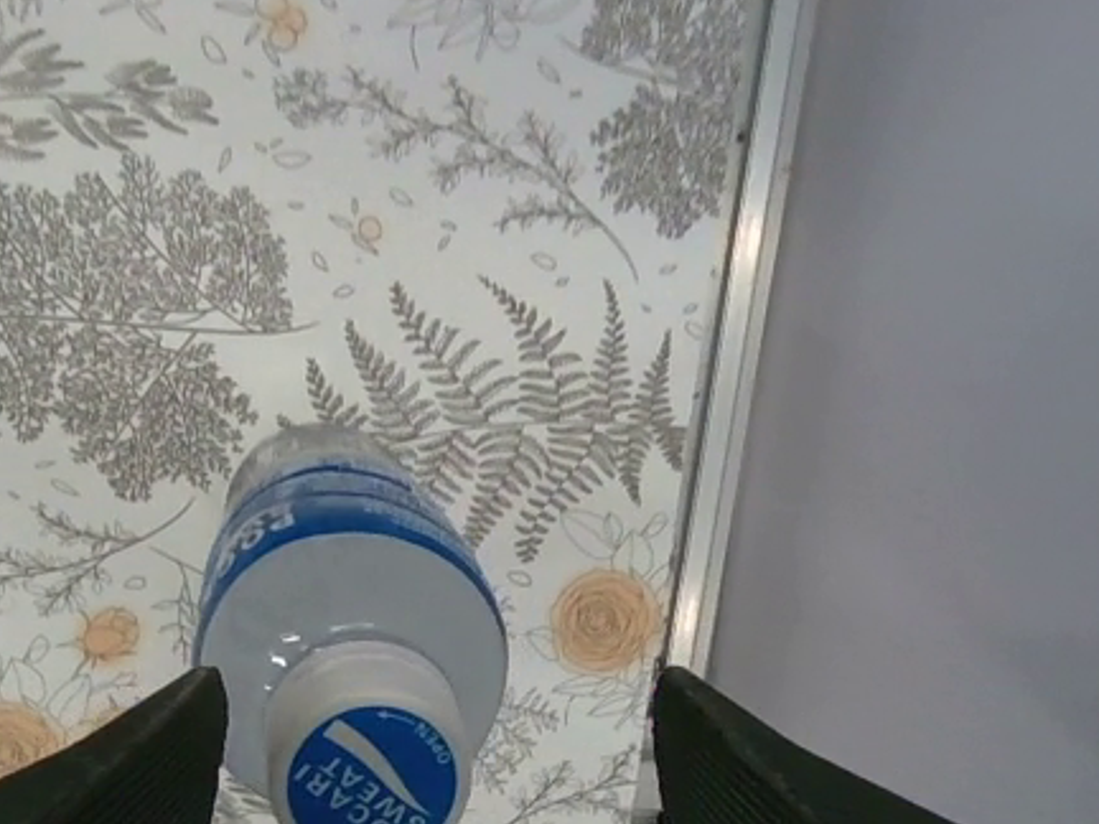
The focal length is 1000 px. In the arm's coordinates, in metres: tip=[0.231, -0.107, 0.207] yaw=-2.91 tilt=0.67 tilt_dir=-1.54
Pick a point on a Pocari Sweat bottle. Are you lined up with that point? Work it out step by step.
Pocari Sweat bottle: pixel (352, 631)
Going straight down, the gripper lands at: (436, 683)
Offset right in the image ~ -0.011 m
Offset up in the image ~ 0.003 m
Image right, in the arm's axes = (cos(yaw), sin(yaw)) = (cos(-2.91), sin(-2.91)) = (-0.973, -0.230)
Image up, in the arm's axes = (-sin(yaw), cos(yaw)) = (0.230, -0.973)
Move = offset right * image right + offset up * image up = -0.011 * (-0.973, -0.230) + 0.003 * (0.230, -0.973) = (0.011, 0.000) m
New position = tip + move = (0.231, -0.107) + (0.011, 0.000) = (0.242, -0.107) m
Distance to move = sqrt(0.011**2 + 0.000**2) = 0.011 m
Lined up (within 0.02 m)? 0.011 < 0.02, so yes
